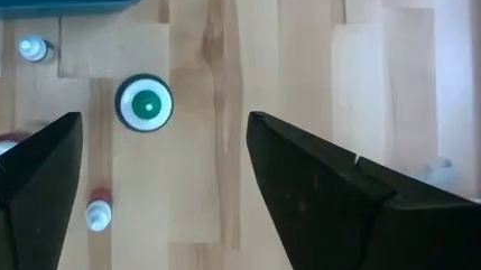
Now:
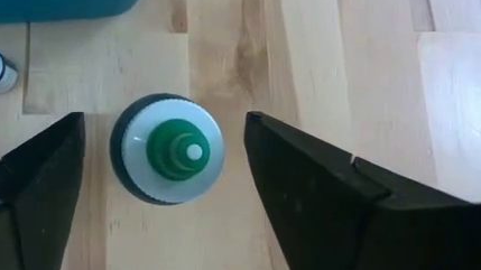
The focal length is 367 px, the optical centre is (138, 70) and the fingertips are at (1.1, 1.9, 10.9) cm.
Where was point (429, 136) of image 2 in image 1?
[331, 100]
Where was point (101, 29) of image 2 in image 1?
[110, 21]
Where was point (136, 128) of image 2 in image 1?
[128, 93]
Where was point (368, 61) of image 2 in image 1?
[295, 45]
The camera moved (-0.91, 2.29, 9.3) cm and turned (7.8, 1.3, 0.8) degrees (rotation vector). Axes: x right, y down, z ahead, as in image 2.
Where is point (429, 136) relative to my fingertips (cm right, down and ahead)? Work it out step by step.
Same point in image 1: (331, 100)
Lens distortion: small
With the camera's turn undone = (331, 100) rotated by (-7.8, -1.3, -0.8) degrees = (325, 148)
Shift in x = 325 − 429 = -104 px
Pixels from centre = 325 − 138 = 187 px
Depth = (focal length × move right − pixels from centre × move ahead) ÷ shift = (367 × (-0.91) − 187 × 9.3) ÷ (-104) = (-333.97 − 1739.1) ÷ (-104) = -2073.07 ÷ (-104) = 19.9 cm
Right of the camera ≈ 16.1 cm
Down from the camera ≈ 3.6 cm
From the fingertips = (right, down, depth) − fingertips = (16.1, 3.6, 19.9) − (1.1, 1.9, 10.9) = (15.0, 1.7, 9.0) cm
Would the fingertips close on that exact spot? no
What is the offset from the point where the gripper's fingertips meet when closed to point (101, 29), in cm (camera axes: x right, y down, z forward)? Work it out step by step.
Same point in image 1: (110, 21)
Lens distortion: small
With the camera's turn undone = (110, 21) rotated by (-7.8, -1.3, -0.8) degrees = (102, 72)
Shift in y = 72 − 29 = 43 px
Pixels from centre = 72 − 70 = 2 px
Depth = (focal length × move down − pixels from centre × move ahead) ÷ shift = (367 × 2.29 − 2 × 9.3) ÷ 43 = (840.43 − 18.6) ÷ 43 = 821.83 ÷ 43 = 19.1 cm
Right of the camera = (x − centre x) × depth ÷ focal length = (101 − 138) × 19.1 ÷ 367 = -1.9 cm
Down from the camera = (y − centre y) × depth ÷ focal length = (29 − 70) × 19.1 ÷ 367 = -2.1 cm
From the fingertips = (right, down, depth) − fingertips = (-1.9, -2.1, 19.1) − (1.1, 1.9, 10.9) = (-3.0, -4.0, 8.2) cm
Would the fingertips close on that exact spot? no
